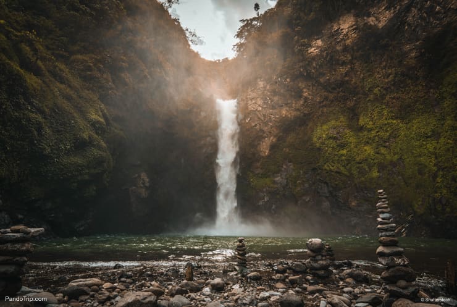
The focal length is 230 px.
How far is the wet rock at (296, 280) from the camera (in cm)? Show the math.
Edge pixels: (288, 280), (303, 279)
True size ≈ 40.6 cm
Apparent size = sqrt((303 - 288)^2 + (280 - 279)^2) = 15 px
Depth = focal length * true size / apparent size = 230 * 40.6 / 15 = 622.5 cm
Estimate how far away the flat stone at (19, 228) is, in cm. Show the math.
Edge pixels: (9, 229), (27, 227)
True size ≈ 33.9 cm
Apparent size = sqrt((27 - 9)^2 + (229 - 227)^2) = 18 px
Depth = focal length * true size / apparent size = 230 * 33.9 / 18 = 433.2 cm
